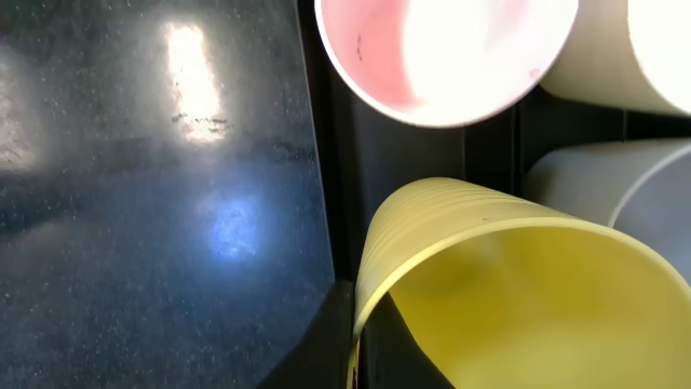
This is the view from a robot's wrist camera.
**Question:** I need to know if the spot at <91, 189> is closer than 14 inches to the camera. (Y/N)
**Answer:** Y

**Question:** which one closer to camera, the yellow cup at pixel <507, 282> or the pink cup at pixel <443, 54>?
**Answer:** yellow cup

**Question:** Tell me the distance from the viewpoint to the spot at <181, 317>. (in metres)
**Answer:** 0.210

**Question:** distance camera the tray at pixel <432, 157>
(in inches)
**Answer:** 7.6

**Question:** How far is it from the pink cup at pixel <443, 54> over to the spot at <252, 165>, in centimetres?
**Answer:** 11.6

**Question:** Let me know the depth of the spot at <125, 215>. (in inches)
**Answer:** 7.8

